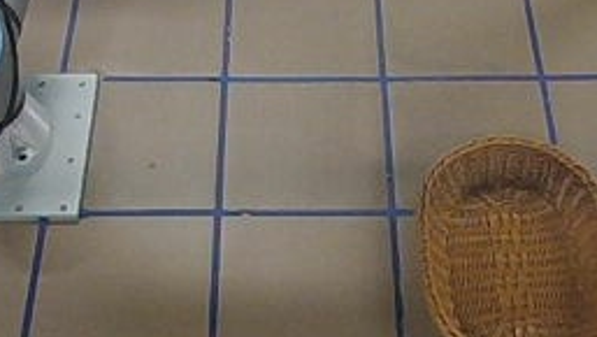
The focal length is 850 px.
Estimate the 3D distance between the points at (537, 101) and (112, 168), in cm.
63.4
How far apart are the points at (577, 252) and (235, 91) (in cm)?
54.9
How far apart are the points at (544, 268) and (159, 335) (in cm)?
50.8
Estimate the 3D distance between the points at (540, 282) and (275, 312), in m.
0.34
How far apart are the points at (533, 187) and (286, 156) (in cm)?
34.7
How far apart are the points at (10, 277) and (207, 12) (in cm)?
53.3
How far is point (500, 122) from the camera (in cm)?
125.6
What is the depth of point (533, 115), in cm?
125.8
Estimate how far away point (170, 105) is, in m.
1.27
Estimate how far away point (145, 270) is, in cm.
114.0
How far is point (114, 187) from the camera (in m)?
1.21
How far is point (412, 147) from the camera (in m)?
1.23
